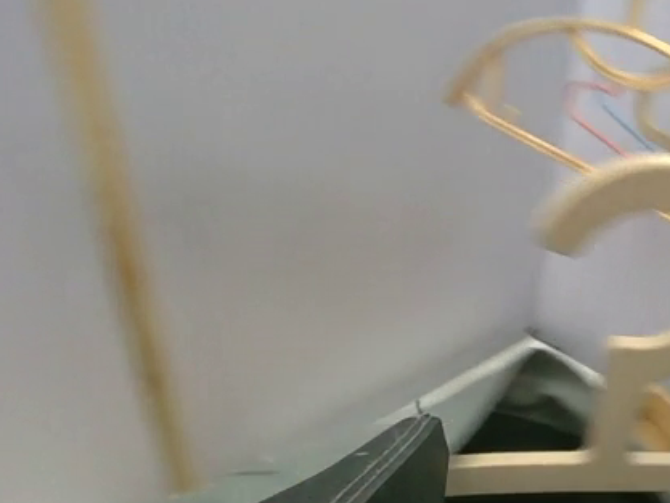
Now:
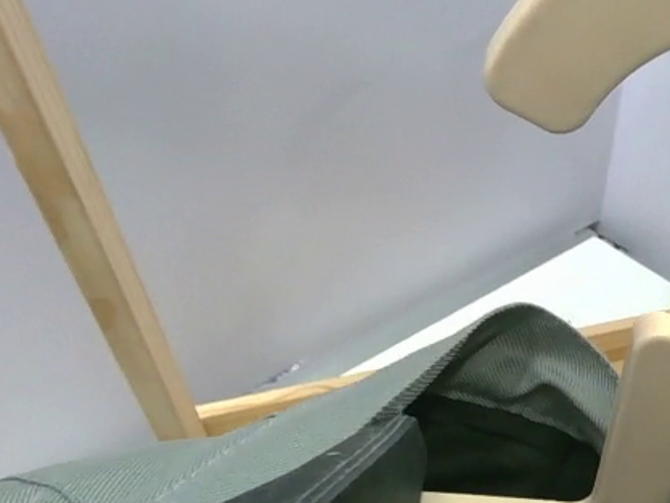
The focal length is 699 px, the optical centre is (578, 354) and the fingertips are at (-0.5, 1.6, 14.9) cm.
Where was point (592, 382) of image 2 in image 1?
[577, 392]
